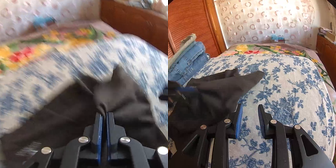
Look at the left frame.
Of the spot at <65, 76> and the blue-flowered bed cover @ <146, 52>, the camera is closer to the spot at <65, 76>.
Seen from the camera, the spot at <143, 39> lies at a depth of 1.339 m.
The spot at <100, 1> appears at a camera distance of 1.766 m.
Looking at the spot at <128, 95> and the spot at <122, 32>, the one further back is the spot at <122, 32>.
The spot at <45, 24> sits 1.568 m from the camera.
From the viewpoint of this photo, the spot at <165, 105> is 0.200 m away.
Going straight from the spot at <122, 32> to the blue-flowered bed cover @ <146, 52> covers 1.471 m.
The actual distance between the spot at <143, 39> and the spot at <45, 24> is close to 1.386 m.
